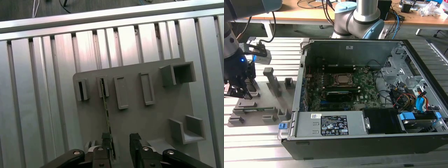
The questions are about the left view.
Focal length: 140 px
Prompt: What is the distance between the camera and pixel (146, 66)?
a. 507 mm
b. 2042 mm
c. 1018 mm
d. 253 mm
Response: d

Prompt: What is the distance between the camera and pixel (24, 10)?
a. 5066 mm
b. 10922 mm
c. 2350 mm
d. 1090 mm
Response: d

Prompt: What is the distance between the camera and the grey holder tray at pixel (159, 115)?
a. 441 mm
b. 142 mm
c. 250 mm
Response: c

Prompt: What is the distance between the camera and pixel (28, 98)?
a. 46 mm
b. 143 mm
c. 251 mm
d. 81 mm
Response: c

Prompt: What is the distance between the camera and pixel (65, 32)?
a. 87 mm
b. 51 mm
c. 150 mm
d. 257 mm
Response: d

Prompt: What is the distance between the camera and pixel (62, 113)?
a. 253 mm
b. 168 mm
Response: a

